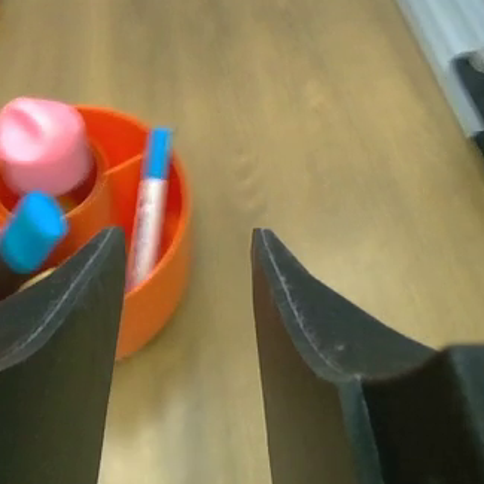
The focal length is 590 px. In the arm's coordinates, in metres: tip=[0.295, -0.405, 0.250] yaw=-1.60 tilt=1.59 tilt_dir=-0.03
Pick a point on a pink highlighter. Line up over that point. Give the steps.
Pink highlighter: pixel (37, 134)
Where the gripper would land: (207, 472)
Gap right in the picture: about -0.074 m
Gap up in the picture: about 0.104 m
Picture right, in the arm's axes = (cos(yaw), sin(yaw)) = (cos(-1.60), sin(-1.60)) = (-0.029, -1.000)
Picture up, in the arm's axes = (-sin(yaw), cos(yaw)) = (1.000, -0.029)
Move = gap right * picture right + gap up * picture up = -0.074 * (-0.029, -1.000) + 0.104 * (1.000, -0.029) = (0.106, 0.071) m
Goal = tip + move = (0.295, -0.405) + (0.106, 0.071) = (0.401, -0.334) m
Length of the move = sqrt(0.106^2 + 0.071^2) = 0.128 m
Lined up to begin with (within 0.02 m)? 0.128 >= 0.02, so no
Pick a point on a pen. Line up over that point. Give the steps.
Pen: pixel (146, 231)
Where the gripper would land: (207, 472)
Gap right in the picture: about -0.032 m
Gap up in the picture: about 0.106 m
Picture right, in the arm's axes = (cos(yaw), sin(yaw)) = (cos(-1.60), sin(-1.60)) = (-0.029, -1.000)
Picture up, in the arm's axes = (-sin(yaw), cos(yaw)) = (1.000, -0.029)
Move = gap right * picture right + gap up * picture up = -0.032 * (-0.029, -1.000) + 0.106 * (1.000, -0.029) = (0.107, 0.029) m
Goal = tip + move = (0.295, -0.405) + (0.107, 0.029) = (0.402, -0.376) m
Length of the move = sqrt(0.107^2 + 0.029^2) = 0.111 m
Lined up to begin with (within 0.02 m)? 0.111 >= 0.02, so no
